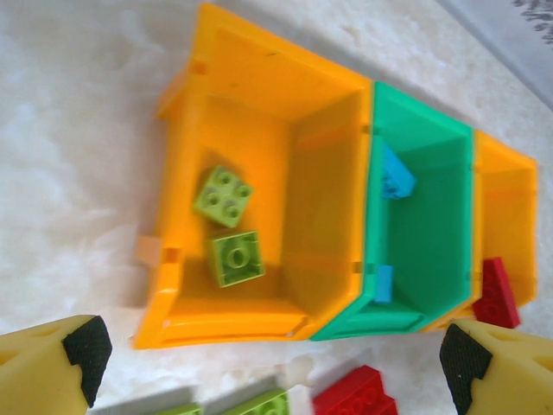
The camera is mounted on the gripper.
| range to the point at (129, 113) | 218 millimeters |
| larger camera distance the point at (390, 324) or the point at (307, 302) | the point at (390, 324) |
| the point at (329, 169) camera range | 235 millimeters |
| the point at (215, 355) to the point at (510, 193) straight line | 336 millimeters |
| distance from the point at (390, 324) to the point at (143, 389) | 192 millimeters |
